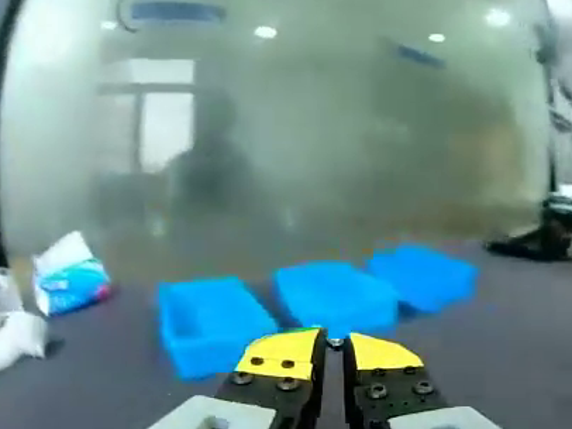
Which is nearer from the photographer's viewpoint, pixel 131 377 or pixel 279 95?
pixel 131 377

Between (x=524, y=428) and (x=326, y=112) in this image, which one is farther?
(x=326, y=112)

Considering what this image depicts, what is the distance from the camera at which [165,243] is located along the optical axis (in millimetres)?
531

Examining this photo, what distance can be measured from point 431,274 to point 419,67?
1.906ft

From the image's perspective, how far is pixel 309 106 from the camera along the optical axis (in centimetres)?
59.9

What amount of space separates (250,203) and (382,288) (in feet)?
1.007

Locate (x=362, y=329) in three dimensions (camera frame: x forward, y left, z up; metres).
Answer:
(0.344, -0.091, -0.144)

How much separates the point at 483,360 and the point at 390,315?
13.7 cm

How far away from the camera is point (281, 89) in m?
0.578

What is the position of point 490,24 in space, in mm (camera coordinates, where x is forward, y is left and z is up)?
(770, -751, 742)

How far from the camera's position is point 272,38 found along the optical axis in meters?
0.561

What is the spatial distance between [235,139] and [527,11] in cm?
153.5

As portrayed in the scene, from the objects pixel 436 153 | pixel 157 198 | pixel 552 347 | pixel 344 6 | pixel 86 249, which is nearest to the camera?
pixel 552 347

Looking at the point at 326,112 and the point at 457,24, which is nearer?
the point at 326,112

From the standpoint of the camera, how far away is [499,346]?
27.3 cm

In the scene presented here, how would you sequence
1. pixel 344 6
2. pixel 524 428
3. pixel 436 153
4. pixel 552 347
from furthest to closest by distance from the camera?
pixel 436 153 > pixel 344 6 > pixel 552 347 > pixel 524 428

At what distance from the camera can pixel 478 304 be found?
38.9 cm

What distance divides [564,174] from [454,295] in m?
0.551

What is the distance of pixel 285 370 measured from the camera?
8.1cm

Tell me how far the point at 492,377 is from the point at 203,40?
28.31 inches

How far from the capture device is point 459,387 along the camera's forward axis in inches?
8.99

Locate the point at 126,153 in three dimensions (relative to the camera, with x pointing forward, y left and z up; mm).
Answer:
(497, 306, 110)

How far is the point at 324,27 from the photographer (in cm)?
59.4
